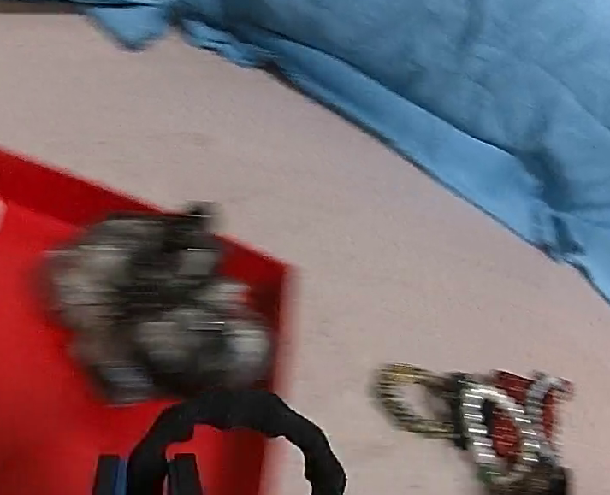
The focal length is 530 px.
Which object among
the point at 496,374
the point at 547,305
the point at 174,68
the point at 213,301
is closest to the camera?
the point at 213,301

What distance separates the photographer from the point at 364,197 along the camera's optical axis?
436 mm

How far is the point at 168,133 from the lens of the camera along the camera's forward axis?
368 mm

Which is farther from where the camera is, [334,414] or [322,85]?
[322,85]

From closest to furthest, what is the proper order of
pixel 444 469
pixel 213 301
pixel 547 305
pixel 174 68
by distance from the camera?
pixel 213 301
pixel 444 469
pixel 174 68
pixel 547 305

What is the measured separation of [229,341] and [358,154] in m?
0.311

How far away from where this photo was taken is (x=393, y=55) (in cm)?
52.8

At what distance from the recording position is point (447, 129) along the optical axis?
0.565 meters

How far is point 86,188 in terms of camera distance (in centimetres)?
24.4

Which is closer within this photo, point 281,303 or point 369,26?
point 281,303

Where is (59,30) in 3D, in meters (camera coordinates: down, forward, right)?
(-0.205, 0.408, -0.203)

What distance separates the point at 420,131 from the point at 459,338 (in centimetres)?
25.9

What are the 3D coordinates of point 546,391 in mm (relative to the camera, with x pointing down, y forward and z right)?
(89, 331, 174)

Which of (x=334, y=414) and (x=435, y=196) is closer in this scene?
(x=334, y=414)

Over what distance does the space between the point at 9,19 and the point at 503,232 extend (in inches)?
20.71

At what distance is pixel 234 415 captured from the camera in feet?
0.425

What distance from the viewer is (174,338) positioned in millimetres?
192

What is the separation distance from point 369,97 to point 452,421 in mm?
355

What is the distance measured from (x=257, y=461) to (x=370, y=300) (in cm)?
17.0

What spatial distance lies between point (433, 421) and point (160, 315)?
7.45 inches

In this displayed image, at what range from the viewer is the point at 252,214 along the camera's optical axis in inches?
13.69

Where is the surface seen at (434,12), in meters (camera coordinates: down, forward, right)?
(-0.245, 0.504, 0.149)

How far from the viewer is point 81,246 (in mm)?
208
